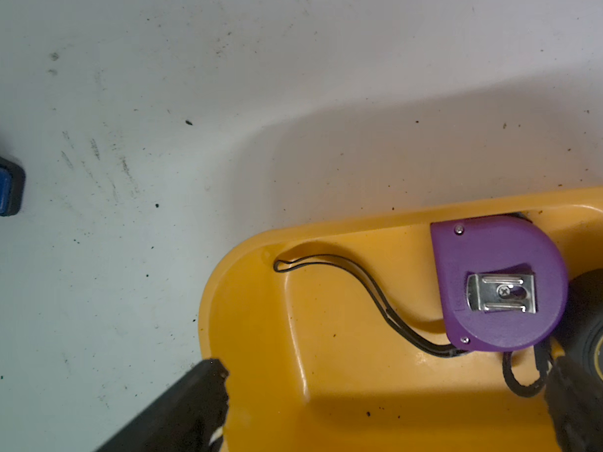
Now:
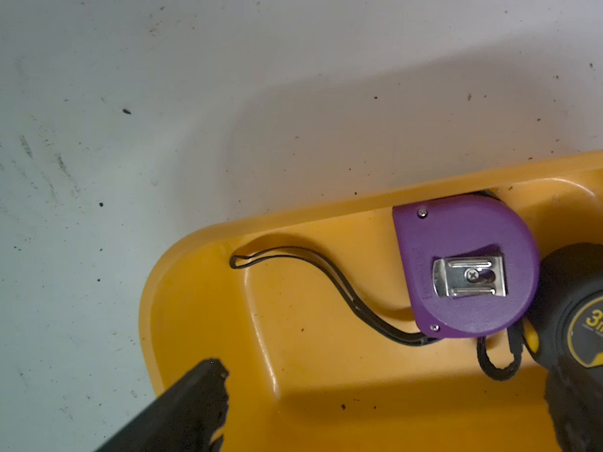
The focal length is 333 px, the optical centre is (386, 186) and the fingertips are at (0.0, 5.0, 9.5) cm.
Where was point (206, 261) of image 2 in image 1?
[255, 264]
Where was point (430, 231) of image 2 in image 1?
[465, 247]
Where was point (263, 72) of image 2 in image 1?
[315, 93]
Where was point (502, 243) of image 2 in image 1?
[533, 262]
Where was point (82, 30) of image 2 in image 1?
[156, 49]
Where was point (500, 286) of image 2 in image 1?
[530, 304]
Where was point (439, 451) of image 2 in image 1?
out of view
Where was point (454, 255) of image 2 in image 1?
[487, 271]
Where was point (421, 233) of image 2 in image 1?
[457, 248]
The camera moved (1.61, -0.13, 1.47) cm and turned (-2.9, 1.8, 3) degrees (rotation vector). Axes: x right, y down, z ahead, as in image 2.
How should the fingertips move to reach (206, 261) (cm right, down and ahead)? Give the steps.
In image 1: (255, 264)
Lens distortion: small
Corrected for the turn = (255, 264) rotated by (2.9, -1.8, -3) degrees = (248, 254)
Shift in x = 248 - 206 = 42 px
Pixels from centre = 248 - 386 = -138 px
Depth = (focal length × move right - pixels from centre × move ahead) / shift = (333 × 1.61 - (-138) × 1.47) / 42 = (536.13 - (-202.86)) / 42 = 738.99 / 42 = 17.6 cm
Right of the camera ≈ -9.5 cm
Down from the camera ≈ 3.7 cm
Offset = (right, down, depth) - fingertips = (-9.5, 3.7, 17.6) - (0.0, 5.0, 9.5) = (-9.5, -1.3, 8.1) cm
Would closing now pinch that exact spot? no
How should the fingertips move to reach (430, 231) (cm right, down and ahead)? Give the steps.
In image 1: (465, 247)
Lens distortion: small
Corrected for the turn = (465, 247) rotated by (2.9, -1.8, -3) degrees = (456, 225)
Shift in x = 456 - 430 = 26 px
Pixels from centre = 456 - 386 = 70 px
Depth = (focal length × move right - pixels from centre × move ahead) / shift = (333 × 1.61 - 70 × 1.47) / 26 = (536.13 - 102.9) / 26 = 433.23 / 26 = 16.7 cm
Right of the camera ≈ 2.2 cm
Down from the camera ≈ 2.1 cm
Offset = (right, down, depth) - fingertips = (2.2, 2.1, 16.7) - (0.0, 5.0, 9.5) = (2.2, -2.9, 7.2) cm
Would closing now pinch that exact spot? no
